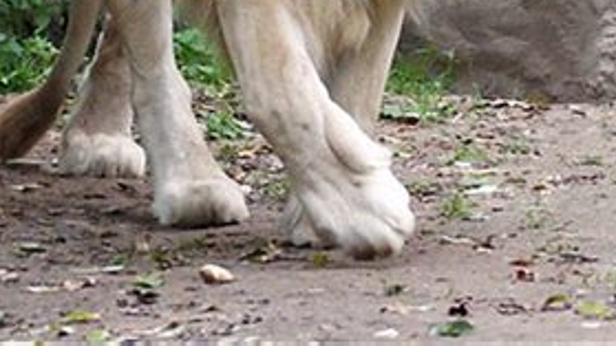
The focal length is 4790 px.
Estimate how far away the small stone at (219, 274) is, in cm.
918.0
